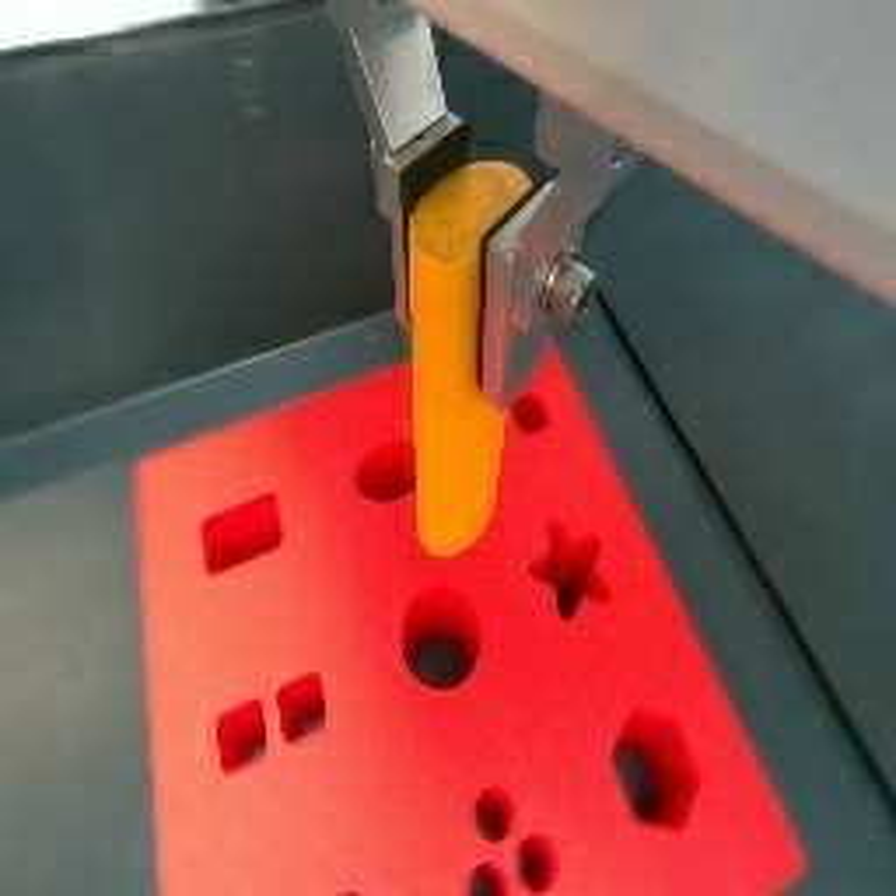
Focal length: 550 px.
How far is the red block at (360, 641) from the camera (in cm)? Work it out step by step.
True span ~ 23.6 cm
Opposite edges: (149, 653), (687, 623)
Apparent span = sqrt((687 - 149)**2 + (653 - 623)**2) = 539 px
Depth = focal length * true span / apparent span = 550 * 23.6 / 539 = 24.1 cm
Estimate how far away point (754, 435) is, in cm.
31.4
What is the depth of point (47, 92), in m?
0.26
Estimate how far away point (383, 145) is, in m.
0.12
